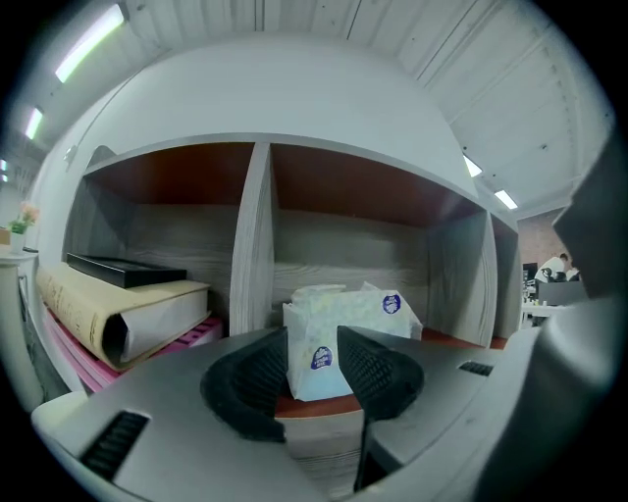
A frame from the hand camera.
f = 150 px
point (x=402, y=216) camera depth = 21.9 centimeters
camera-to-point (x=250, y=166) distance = 9.2 centimeters
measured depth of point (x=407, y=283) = 24.3 centimeters
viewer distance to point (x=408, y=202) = 17.3 centimeters
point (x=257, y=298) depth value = 10.7 centimeters
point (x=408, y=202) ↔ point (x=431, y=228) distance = 13.9 centimeters
